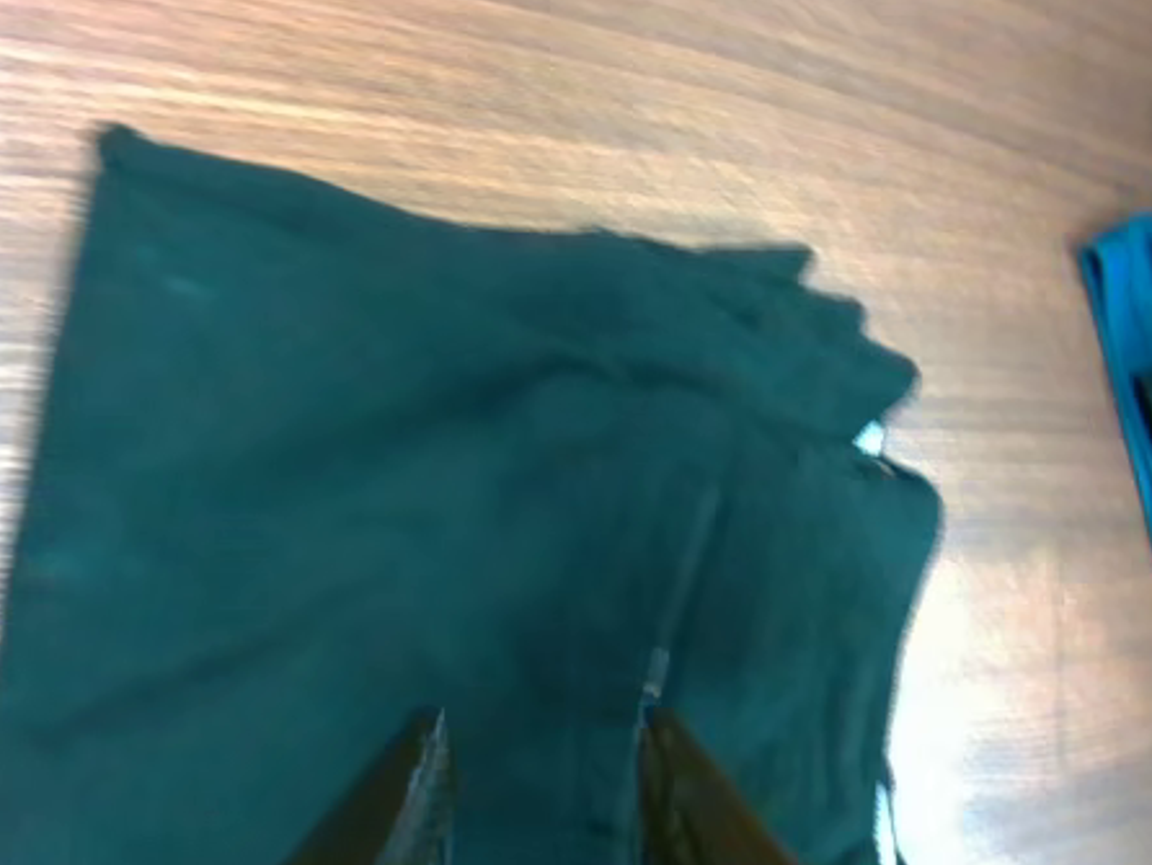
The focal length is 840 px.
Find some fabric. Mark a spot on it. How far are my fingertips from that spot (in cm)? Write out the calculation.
Where the fingertips would meet: pixel (543, 748), depth ≈ 9.5 cm
Fabric: pixel (455, 473), depth ≈ 24.0 cm
Forward = object depth − fingertip depth = 24.0 − 9.5 = 14.5 cm
Right of the fingertips ≈ -2.7 cm
Down from the fingertips ≈ -2.7 cm
Total distance = √(forward² + right² + down²) = √(14.5² + (-2.7)² + (-2.7)²) = 15.0 cm
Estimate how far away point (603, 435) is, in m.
0.259
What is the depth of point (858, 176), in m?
0.317
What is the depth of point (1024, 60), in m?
0.365
